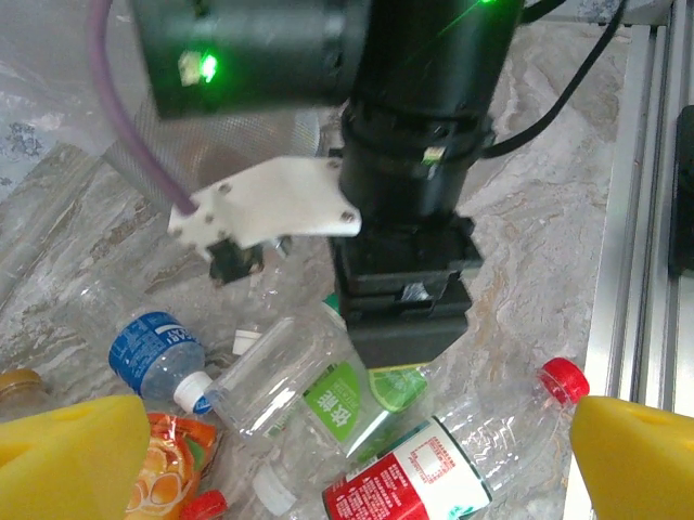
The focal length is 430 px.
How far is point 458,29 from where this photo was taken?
13.1cm

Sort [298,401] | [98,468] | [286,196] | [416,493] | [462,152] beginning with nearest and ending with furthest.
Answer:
[98,468] < [462,152] < [286,196] < [416,493] < [298,401]

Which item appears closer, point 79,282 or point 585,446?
point 585,446

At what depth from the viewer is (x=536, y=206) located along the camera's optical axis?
41.1 centimetres

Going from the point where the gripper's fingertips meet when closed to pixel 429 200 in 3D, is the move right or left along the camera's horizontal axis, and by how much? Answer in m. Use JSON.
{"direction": "right", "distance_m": 0.031}

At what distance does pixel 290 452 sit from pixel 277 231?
221 mm

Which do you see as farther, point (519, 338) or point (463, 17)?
point (519, 338)

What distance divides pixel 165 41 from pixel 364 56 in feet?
0.220

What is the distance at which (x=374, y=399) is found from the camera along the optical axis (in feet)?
0.960

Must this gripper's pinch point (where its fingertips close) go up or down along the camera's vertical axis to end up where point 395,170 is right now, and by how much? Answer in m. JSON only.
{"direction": "up", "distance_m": 0.070}

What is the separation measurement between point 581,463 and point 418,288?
0.102 meters

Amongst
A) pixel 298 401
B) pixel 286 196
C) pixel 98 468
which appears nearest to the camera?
pixel 98 468

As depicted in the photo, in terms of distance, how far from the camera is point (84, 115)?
0.270 m

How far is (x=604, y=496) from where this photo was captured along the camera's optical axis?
82 millimetres

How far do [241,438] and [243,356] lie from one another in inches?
2.58

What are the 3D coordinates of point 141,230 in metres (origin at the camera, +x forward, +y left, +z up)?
(0.486, 0.242, 0.035)

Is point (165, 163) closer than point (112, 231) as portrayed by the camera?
Yes

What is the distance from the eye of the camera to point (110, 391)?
389 mm

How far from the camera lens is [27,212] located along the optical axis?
0.535 meters

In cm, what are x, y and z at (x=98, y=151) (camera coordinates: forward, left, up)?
(29.2, 17.6, 7.6)

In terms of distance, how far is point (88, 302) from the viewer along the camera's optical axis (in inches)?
17.02

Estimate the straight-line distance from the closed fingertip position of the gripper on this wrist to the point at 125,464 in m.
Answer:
0.048

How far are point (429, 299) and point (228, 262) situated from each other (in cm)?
9.3

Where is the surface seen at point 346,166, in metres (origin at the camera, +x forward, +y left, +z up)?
(0.181, 0.002, 0.040)

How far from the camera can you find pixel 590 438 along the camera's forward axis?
87mm

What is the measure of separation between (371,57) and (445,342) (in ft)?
0.443

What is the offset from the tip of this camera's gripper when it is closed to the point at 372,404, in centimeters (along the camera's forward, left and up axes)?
(19.9, -1.3, -6.4)
